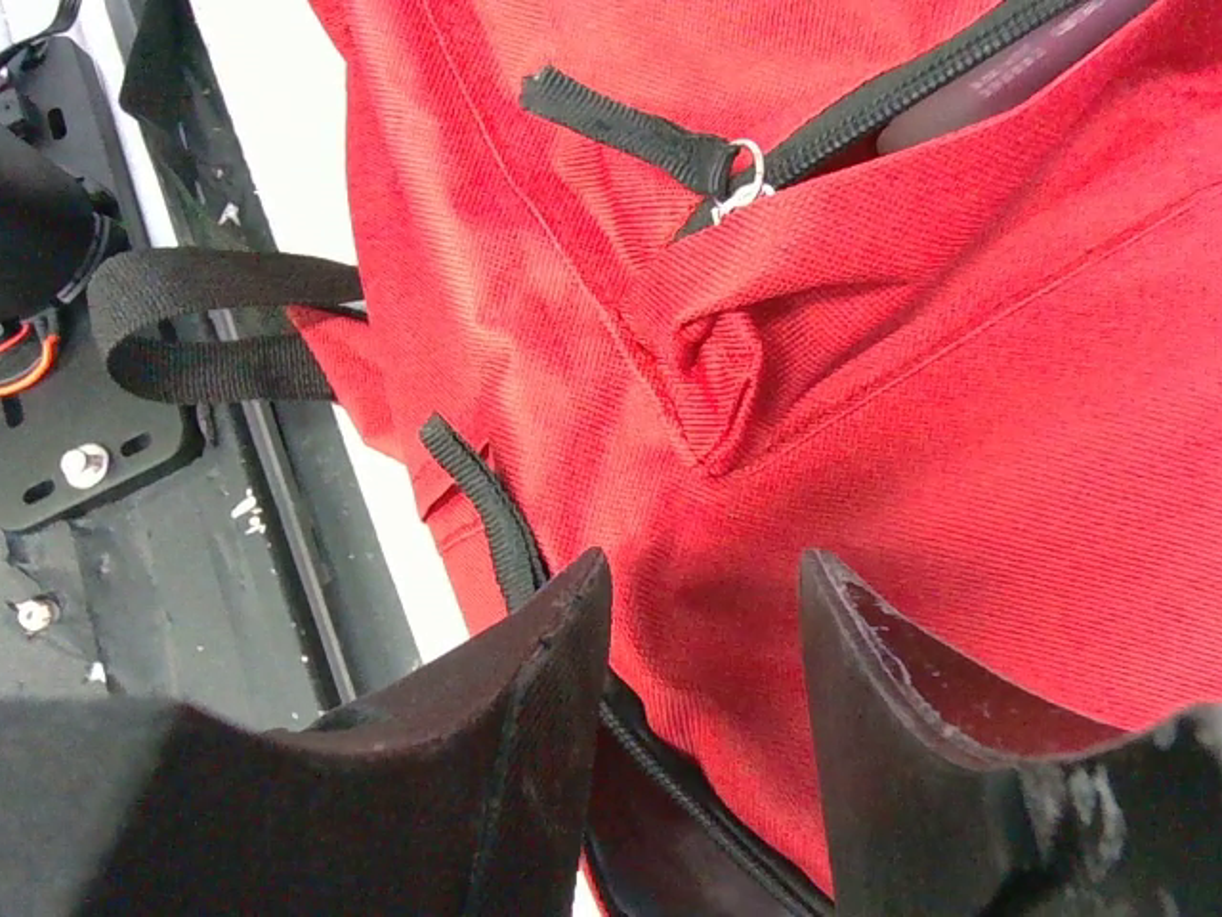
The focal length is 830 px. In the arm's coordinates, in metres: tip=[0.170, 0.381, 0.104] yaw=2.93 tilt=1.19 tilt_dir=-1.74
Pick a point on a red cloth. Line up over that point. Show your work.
Red cloth: pixel (1081, 363)
Going straight down, the gripper lands at: (716, 586)
Gap right in the picture ≈ 0.077 m
Gap up in the picture ≈ 0.045 m
Picture right, in the arm's axes = (cos(yaw), sin(yaw)) = (cos(2.93), sin(2.93)) = (-0.978, 0.210)
Picture up, in the arm's axes = (-sin(yaw), cos(yaw)) = (-0.210, -0.978)
Move = gap right * picture right + gap up * picture up = 0.077 * (-0.978, 0.210) + 0.045 * (-0.210, -0.978) = (-0.085, -0.028) m
Goal = tip + move = (0.170, 0.381) + (-0.085, -0.028) = (0.085, 0.353) m
Length of the move = sqrt((-0.085)^2 + (-0.028)^2) = 0.089 m
Lined up before moving (within 0.02 m)? 0.089 >= 0.02, so no
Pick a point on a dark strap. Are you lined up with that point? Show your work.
Dark strap: pixel (159, 285)
Going straight down, the gripper lands at: (716, 586)
Gap right in the picture ≈ -0.154 m
Gap up in the picture ≈ 0.089 m
Picture right, in the arm's axes = (cos(yaw), sin(yaw)) = (cos(2.93), sin(2.93)) = (-0.978, 0.210)
Picture up, in the arm's axes = (-sin(yaw), cos(yaw)) = (-0.210, -0.978)
Move = gap right * picture right + gap up * picture up = -0.154 * (-0.978, 0.210) + 0.089 * (-0.210, -0.978) = (0.132, -0.119) m
Goal = tip + move = (0.170, 0.381) + (0.132, -0.119) = (0.302, 0.262) m
Length of the move = sqrt(0.132^2 + (-0.119)^2) = 0.178 m
Lined up (within 0.02 m)? 0.178 >= 0.02, so no
